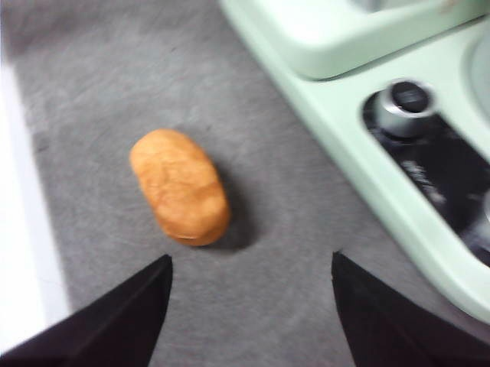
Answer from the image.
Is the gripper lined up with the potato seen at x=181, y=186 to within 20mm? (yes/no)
no
